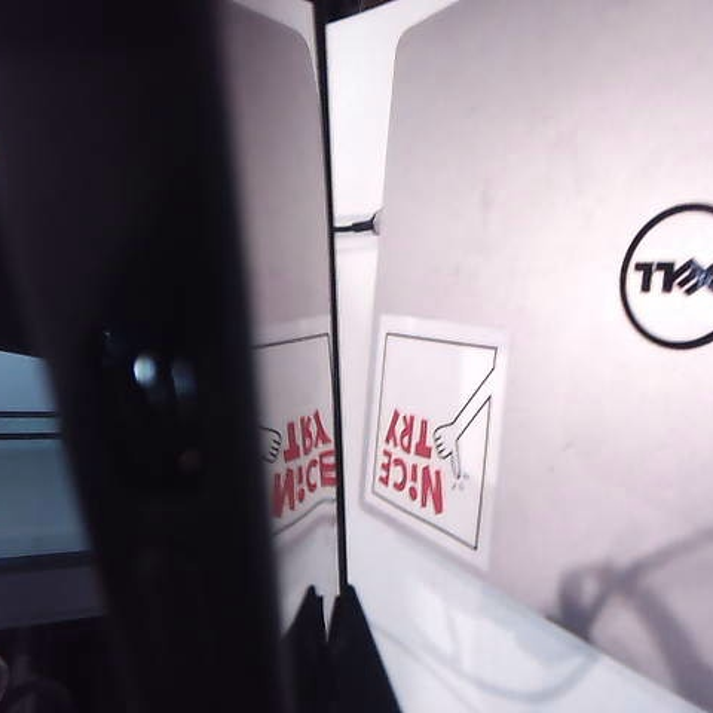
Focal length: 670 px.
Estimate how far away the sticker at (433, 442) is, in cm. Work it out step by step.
True size ≈ 9.0 cm
Endpoints: (426, 537), (443, 322)
Size in the image = √((443 − 426)² + (537 − 322)²) = 216 px
Distance = focal length × true size / size in the image = 670 × 9.0 / 216 = 27.9 cm
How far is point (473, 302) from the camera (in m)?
0.261
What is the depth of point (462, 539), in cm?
26.1
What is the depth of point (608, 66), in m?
0.210
